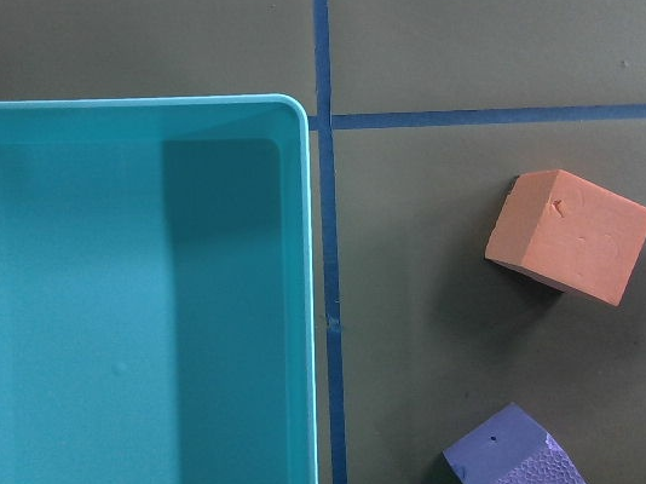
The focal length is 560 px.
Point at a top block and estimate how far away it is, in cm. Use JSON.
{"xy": [566, 232], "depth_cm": 32.5}
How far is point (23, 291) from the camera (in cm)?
36.9
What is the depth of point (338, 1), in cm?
37.8
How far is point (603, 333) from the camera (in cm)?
38.6
